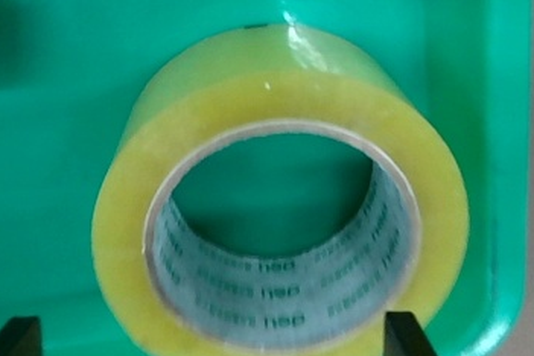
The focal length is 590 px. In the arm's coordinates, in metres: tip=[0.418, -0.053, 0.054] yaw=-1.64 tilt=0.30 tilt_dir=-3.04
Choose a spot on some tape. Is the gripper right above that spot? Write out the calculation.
Tape: at (233, 318)
Spot straight below the gripper: (215, 206)
Gap right in the image: about 0.006 m
Gap up in the image: about -0.025 m
Image right, in the arm's axes = (cos(yaw), sin(yaw)) = (cos(-1.64), sin(-1.64)) = (-0.069, -0.998)
Image up, in the arm's axes = (-sin(yaw), cos(yaw)) = (0.998, -0.069)
Move = gap right * image right + gap up * image up = 0.006 * (-0.069, -0.998) + (-0.025) * (0.998, -0.069) = (-0.025, -0.004) m
Target = tip + move = (0.418, -0.053) + (-0.025, -0.004) = (0.393, -0.057) m
Length of the move = sqrt((-0.025)^2 + (-0.004)^2) = 0.025 m
Lined up (within 0.02 m)? 0.025 >= 0.02, so no
